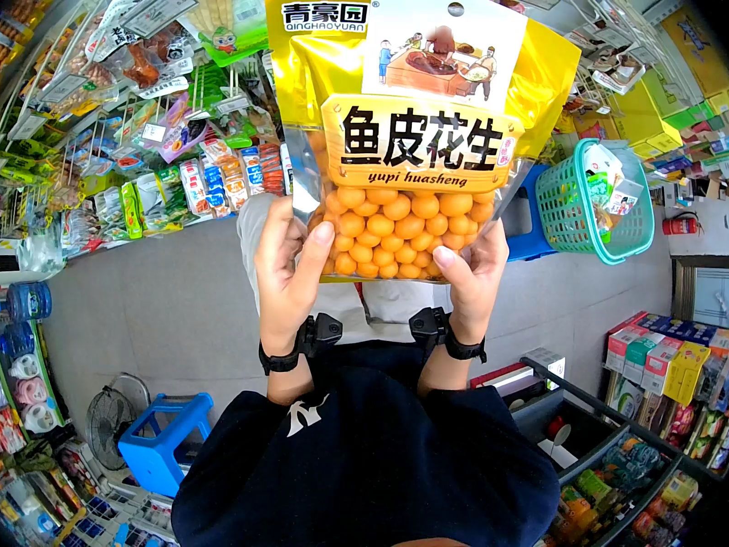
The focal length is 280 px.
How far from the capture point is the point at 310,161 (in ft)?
0.496

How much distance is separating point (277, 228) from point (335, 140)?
0.079m

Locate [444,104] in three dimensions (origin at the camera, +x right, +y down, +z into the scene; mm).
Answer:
(40, -82, 116)

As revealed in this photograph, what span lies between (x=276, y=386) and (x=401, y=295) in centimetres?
30.5

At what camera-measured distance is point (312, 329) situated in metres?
0.304

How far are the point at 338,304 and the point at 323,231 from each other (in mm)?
382

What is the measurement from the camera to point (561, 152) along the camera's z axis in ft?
2.862

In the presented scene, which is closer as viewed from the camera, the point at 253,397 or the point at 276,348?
the point at 276,348

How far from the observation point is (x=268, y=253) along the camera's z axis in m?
0.191

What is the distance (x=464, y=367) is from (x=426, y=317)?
0.355ft

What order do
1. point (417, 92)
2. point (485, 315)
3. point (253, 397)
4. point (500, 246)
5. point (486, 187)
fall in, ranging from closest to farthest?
point (417, 92) → point (486, 187) → point (500, 246) → point (485, 315) → point (253, 397)

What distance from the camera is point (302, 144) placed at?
0.143m

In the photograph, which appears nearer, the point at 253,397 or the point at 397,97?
the point at 397,97

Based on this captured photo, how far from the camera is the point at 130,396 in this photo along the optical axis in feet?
3.547

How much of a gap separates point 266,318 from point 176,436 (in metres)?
1.111

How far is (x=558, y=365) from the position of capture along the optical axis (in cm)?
103.0

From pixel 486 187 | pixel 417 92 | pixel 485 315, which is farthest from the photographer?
pixel 485 315

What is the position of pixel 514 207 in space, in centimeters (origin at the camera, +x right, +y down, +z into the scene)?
(67.4, -29.1, 110.2)

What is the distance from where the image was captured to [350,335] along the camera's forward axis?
490mm

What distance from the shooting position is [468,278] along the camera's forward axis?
19.9 centimetres

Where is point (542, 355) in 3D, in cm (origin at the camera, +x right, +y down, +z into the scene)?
(92.2, 41.9, 119.3)

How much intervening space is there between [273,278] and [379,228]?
0.284ft
